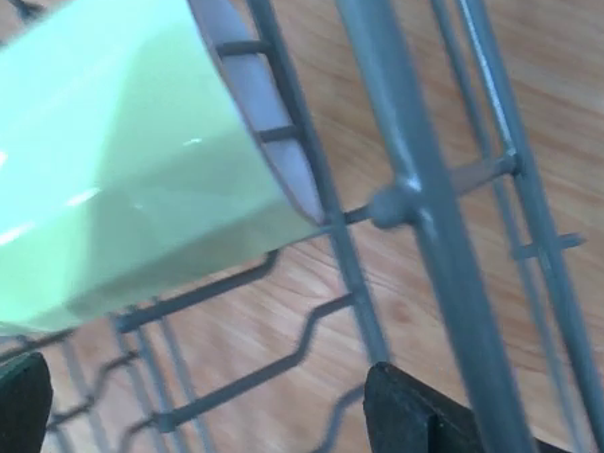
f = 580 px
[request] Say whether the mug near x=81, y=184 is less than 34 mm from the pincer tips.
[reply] No
